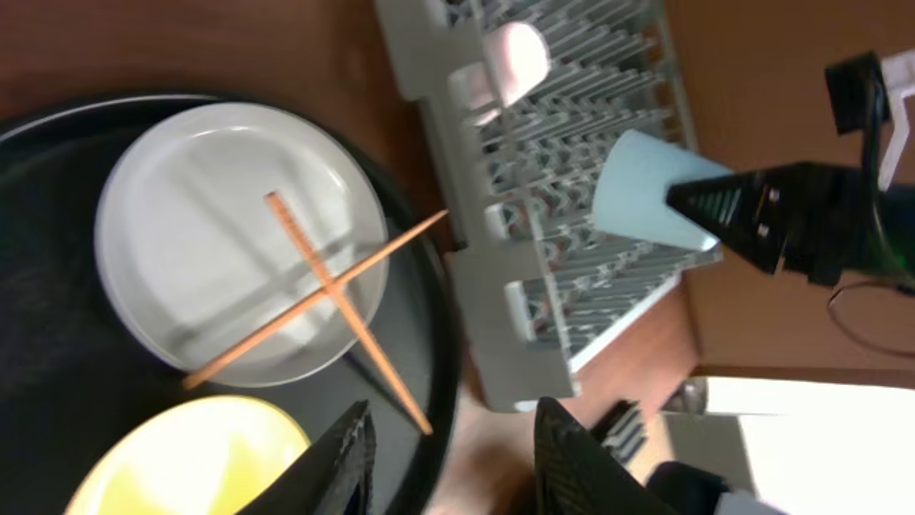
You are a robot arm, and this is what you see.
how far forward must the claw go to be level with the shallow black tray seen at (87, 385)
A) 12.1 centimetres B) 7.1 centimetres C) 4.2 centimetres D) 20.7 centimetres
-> A) 12.1 centimetres
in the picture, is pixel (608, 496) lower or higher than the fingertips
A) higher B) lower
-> B) lower
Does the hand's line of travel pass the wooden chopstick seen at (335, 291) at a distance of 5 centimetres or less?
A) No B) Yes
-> A) No
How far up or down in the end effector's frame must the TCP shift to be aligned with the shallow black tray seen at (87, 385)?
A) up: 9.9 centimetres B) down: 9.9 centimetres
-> B) down: 9.9 centimetres
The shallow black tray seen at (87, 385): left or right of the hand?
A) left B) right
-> A) left
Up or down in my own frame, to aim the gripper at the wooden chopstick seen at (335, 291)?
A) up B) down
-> B) down
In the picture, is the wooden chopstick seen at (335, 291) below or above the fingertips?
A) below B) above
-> B) above
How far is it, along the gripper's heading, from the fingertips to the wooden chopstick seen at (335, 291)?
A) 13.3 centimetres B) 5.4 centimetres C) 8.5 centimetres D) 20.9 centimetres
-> D) 20.9 centimetres
